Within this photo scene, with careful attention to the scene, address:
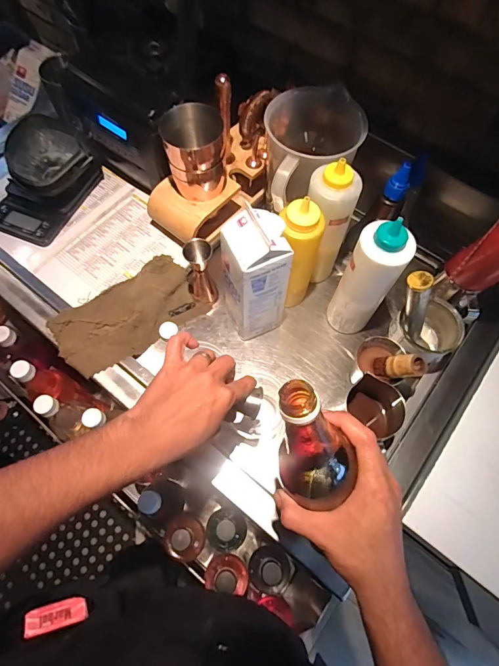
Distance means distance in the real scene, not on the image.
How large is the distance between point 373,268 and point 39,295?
1.707 feet

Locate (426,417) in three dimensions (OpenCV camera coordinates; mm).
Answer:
(260, 124, 570)

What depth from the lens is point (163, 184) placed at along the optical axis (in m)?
0.646

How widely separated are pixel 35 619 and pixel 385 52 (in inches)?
34.32

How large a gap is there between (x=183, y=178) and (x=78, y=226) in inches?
9.07

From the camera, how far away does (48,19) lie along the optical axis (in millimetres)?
1177

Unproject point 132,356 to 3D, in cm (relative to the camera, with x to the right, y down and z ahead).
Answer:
(-18.2, 3.6, 60.5)

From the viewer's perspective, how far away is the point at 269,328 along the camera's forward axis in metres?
0.631

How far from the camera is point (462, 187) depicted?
685 millimetres

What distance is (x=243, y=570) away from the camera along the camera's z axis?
576 millimetres

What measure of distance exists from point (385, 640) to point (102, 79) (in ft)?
2.662

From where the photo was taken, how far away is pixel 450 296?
0.609 meters

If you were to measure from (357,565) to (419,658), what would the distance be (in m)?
0.072

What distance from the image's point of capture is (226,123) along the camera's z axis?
2.031 ft

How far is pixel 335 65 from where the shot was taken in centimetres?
67.4

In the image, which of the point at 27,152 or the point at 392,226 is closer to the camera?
the point at 392,226

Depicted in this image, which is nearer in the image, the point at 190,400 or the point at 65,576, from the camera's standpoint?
the point at 190,400

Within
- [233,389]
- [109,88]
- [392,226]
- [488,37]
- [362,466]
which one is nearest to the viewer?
[362,466]

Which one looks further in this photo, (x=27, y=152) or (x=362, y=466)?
(x=27, y=152)

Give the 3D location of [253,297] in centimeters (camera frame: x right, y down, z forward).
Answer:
(0.5, -4.8, 52.0)

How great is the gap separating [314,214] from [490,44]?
0.333 m

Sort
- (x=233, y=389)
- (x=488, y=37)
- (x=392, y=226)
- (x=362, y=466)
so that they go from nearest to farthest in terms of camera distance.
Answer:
(x=362, y=466) → (x=233, y=389) → (x=392, y=226) → (x=488, y=37)

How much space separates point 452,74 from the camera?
57.2cm
